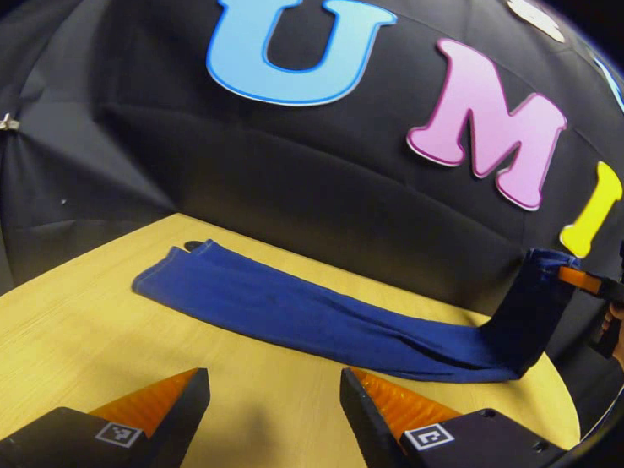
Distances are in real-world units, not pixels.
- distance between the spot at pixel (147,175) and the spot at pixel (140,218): 0.13 meters
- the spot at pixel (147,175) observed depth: 0.55 meters
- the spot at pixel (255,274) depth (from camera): 0.48 meters
